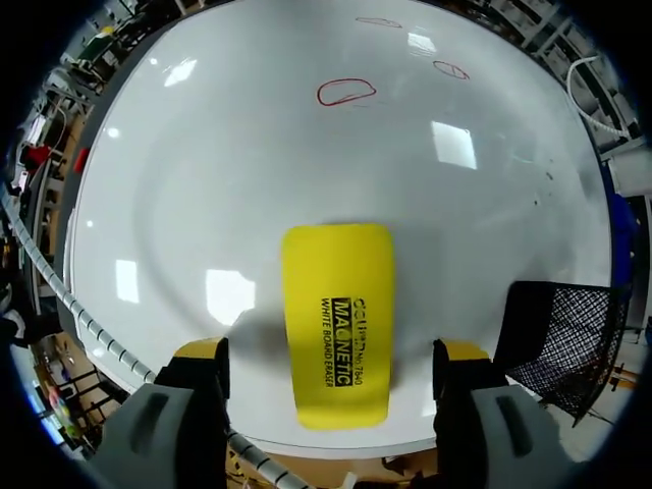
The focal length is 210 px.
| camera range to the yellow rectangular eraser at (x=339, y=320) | 3.6 inches. |
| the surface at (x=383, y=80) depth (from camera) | 5.0 inches. |
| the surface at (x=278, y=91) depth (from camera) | 4.9 inches. |
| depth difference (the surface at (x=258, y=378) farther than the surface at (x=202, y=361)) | 2.0 inches. |
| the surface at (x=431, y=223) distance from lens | 4.7 inches. |
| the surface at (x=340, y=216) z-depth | 4.7 inches. |
